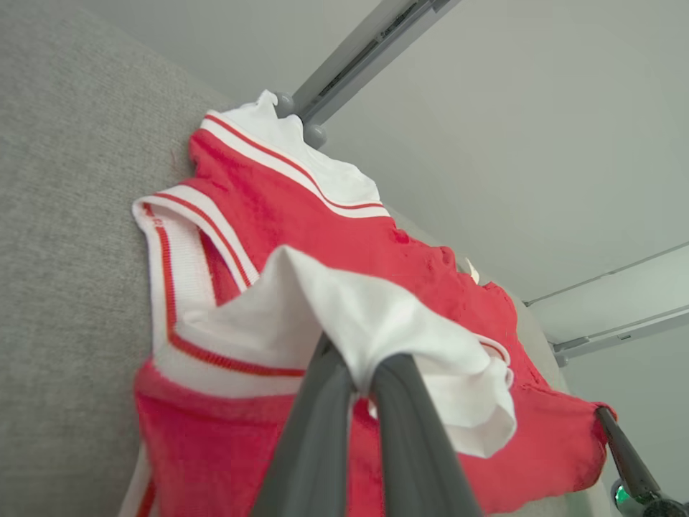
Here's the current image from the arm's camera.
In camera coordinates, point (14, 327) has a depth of 10.1 cm.
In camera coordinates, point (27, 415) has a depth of 9.3 cm.
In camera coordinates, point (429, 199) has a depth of 74.0 cm.
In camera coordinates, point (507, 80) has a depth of 53.0 cm.
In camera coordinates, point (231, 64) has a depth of 49.4 cm.
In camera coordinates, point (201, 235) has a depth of 15.6 cm.
